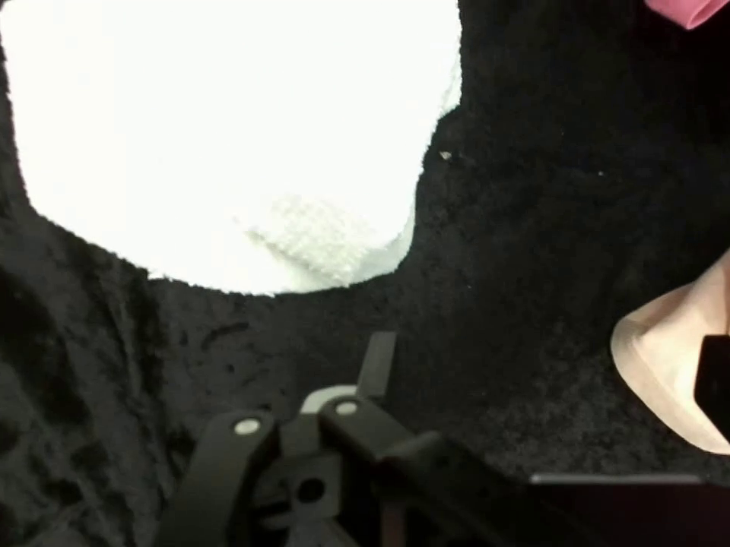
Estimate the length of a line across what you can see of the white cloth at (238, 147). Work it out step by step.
True span ≈ 14.9 cm
Opposite edges: (17, 147), (426, 147)
Span in pixels = 426 - 17 = 409 px
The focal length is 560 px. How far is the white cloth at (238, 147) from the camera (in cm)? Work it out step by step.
Depth = focal length * true span / span in pixels = 560 * 14.9 / 409 = 20.4 cm
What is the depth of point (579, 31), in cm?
26.2
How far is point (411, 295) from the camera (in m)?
0.267
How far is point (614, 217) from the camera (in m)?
0.274
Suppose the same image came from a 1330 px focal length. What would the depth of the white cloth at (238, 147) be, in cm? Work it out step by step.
Depth = focal length * true span / span in pixels = 1330 * 14.9 / 409 = 48.5 cm
